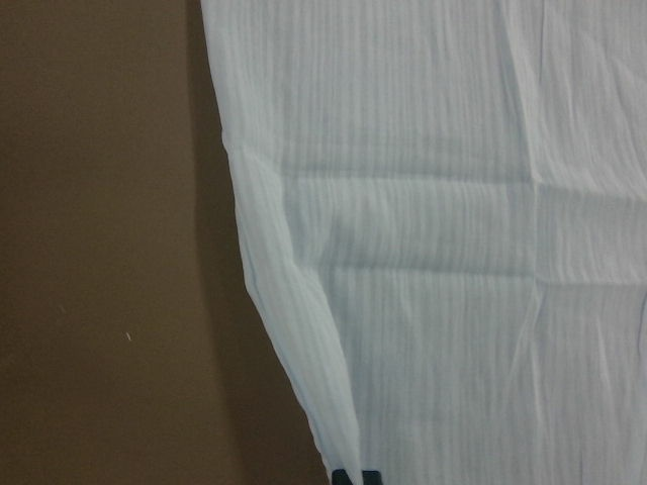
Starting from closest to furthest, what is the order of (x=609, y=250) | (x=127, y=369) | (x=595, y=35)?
(x=127, y=369) → (x=609, y=250) → (x=595, y=35)

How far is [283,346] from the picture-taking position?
17.6cm

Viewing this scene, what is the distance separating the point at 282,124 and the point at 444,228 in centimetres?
8.2

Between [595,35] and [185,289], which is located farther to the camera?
[595,35]

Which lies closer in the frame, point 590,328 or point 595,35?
point 590,328

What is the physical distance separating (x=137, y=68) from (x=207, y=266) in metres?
0.086

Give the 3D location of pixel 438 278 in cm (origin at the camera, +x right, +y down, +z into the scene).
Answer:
(4.8, 1.4, 19.9)

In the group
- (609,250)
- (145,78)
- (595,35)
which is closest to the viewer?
(145,78)

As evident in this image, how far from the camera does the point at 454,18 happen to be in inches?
8.80

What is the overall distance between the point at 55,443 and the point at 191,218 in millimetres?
91

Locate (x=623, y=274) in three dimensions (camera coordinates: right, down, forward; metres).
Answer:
(0.138, 0.013, 0.216)

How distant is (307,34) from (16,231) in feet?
0.465

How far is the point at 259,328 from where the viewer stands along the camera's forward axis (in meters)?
0.181

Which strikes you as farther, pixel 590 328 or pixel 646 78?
pixel 646 78

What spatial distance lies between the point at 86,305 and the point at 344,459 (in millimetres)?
107

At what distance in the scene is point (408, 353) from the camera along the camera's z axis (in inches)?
7.48

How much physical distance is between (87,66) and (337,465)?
0.179 metres

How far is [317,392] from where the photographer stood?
170mm

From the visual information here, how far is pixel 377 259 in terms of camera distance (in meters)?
0.194

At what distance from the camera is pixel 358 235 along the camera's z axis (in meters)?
0.194

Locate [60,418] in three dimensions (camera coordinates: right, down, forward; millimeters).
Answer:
(-92, 60, 163)

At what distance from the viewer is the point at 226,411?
174mm

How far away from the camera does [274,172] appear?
193 millimetres
